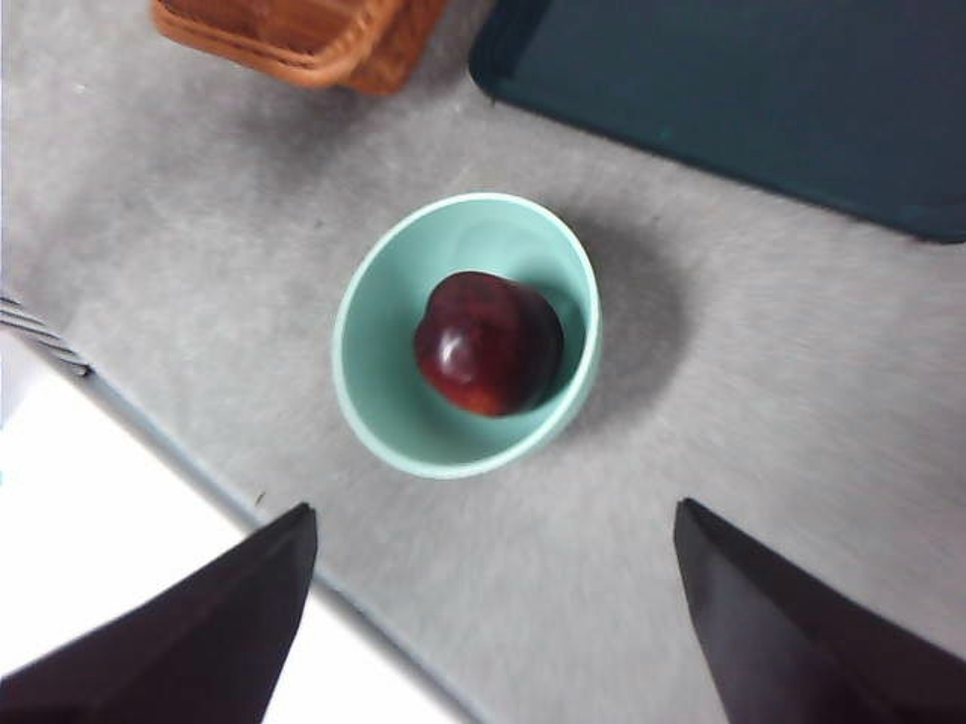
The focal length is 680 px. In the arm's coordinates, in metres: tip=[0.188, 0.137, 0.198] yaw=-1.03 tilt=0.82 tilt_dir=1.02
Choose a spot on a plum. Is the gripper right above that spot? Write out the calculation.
Plum: pixel (486, 340)
Spot straight below the gripper: (688, 565)
Error right in the image ≈ -0.057 m
Error up in the image ≈ 0.081 m
Image right, in the arm's axes = (cos(yaw), sin(yaw)) = (cos(-1.03), sin(-1.03)) = (0.515, -0.857)
Image up, in the arm's axes = (-sin(yaw), cos(yaw)) = (0.857, 0.515)
Move = error right × image right + error up × image up = -0.057 × (0.515, -0.857) + 0.081 × (0.857, 0.515) = (0.040, 0.091) m
Target = tip + move = (0.188, 0.137) + (0.040, 0.091) = (0.228, 0.228) m
Distance to move = √(0.040² + 0.091²) = 0.099 m
Lined up (within 0.02 m)? 0.099 ≥ 0.02, so no
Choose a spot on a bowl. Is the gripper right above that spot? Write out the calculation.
Bowl: pixel (370, 362)
Spot straight below the gripper: (688, 565)
Error right in the image ≈ -0.129 m
Error up in the image ≈ 0.089 m
Image right, in the arm's axes = (cos(yaw), sin(yaw)) = (cos(-1.03), sin(-1.03)) = (0.515, -0.857)
Image up, in the arm's axes = (-sin(yaw), cos(yaw)) = (0.857, 0.515)
Move = error right × image right + error up × image up = -0.129 × (0.515, -0.857) + 0.089 × (0.857, 0.515) = (0.010, 0.156) m
Target = tip + move = (0.188, 0.137) + (0.010, 0.156) = (0.198, 0.293) m
Distance to move = √(0.010² + 0.156²) = 0.156 m
Lined up (within 0.02 m)? 0.156 ≥ 0.02, so no
